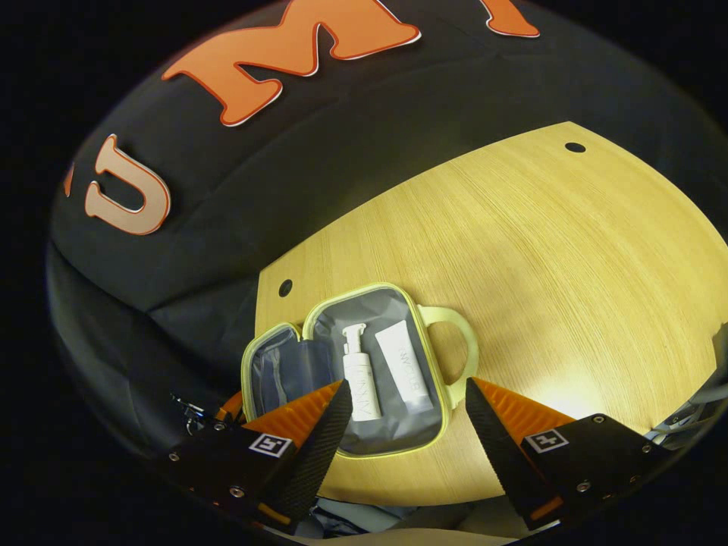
Question: I'd like to know which is nearer the camera: the wooden table seen at column 559, row 250 or point column 324, row 199.
Answer: The wooden table seen at column 559, row 250.

Question: Check: point column 422, row 434 nearer than 4 inches to camera?
Answer: No.

Question: Is it point column 242, row 208 or point column 352, row 326 that's closer to the camera?
Answer: Point column 352, row 326.

Question: Which of the two, point column 287, row 444 or point column 591, row 264, is further from the camera?
Answer: Point column 591, row 264.

Question: Depth reading at point column 474, row 295? Roughly is fine. Spell it out.
Answer: Fourteen inches.

Question: Q: distance between point column 591, row 264 and point column 422, row 434? Roughly is fine. Spell it out.
Answer: Sixteen inches.

Question: I want to know how far the wooden table seen at column 559, row 250 is from point column 287, row 444. Roughly is fine. Spell it out.
Answer: Seventeen inches.

Question: Q: distance between point column 324, row 199 and point column 474, row 295? Roughly is fine. Spell it out.
Answer: Sixteen inches.

